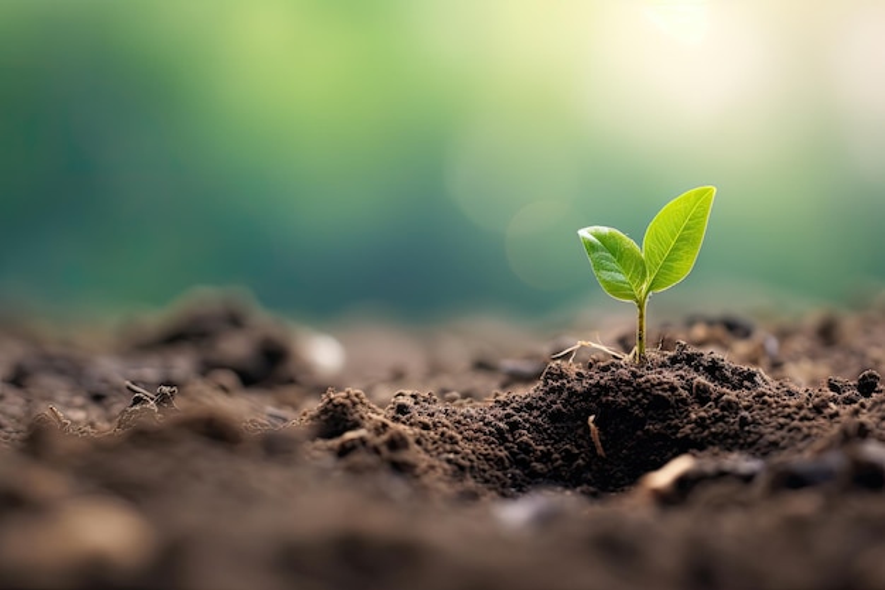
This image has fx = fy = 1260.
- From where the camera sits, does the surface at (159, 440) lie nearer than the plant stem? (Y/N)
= Y
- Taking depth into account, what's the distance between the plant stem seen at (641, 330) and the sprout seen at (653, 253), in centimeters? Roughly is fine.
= 2
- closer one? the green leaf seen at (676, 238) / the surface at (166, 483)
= surface at (166, 483)
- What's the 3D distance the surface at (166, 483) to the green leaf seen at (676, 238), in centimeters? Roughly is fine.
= 16
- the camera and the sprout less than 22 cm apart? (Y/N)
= N
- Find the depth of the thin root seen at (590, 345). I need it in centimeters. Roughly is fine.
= 35
